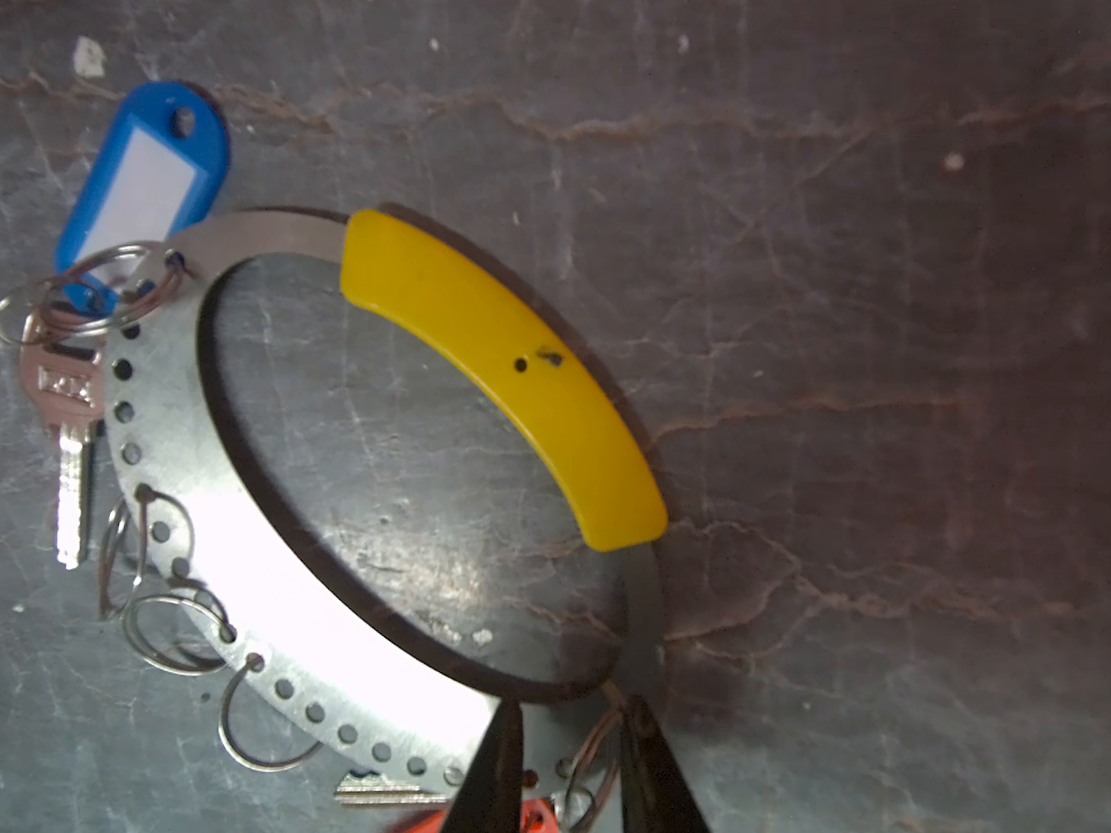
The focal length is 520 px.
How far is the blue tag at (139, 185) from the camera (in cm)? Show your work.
Actual size ≈ 2.3 cm
Edges: (94, 165), (205, 215)
Size in pixels = sqrt((205 - 94)^2 + (215 - 165)^2) = 122 px
Depth = focal length * actual size / size in pixels = 520 * 2.3 / 122 = 9.8 cm
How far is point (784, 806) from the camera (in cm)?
11.2
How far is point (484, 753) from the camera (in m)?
0.079
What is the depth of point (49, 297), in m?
0.108
